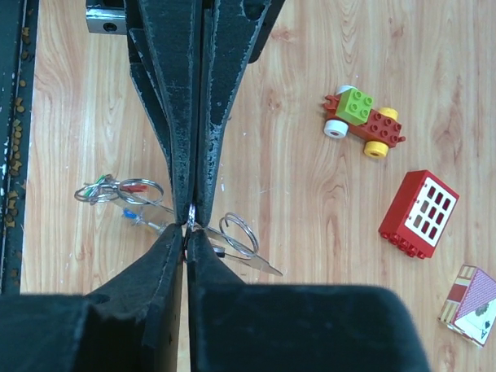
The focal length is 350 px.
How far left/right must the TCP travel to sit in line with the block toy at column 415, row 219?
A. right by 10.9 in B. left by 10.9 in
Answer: A.
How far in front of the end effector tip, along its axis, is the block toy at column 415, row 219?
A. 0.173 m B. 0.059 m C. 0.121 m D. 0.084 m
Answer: A.
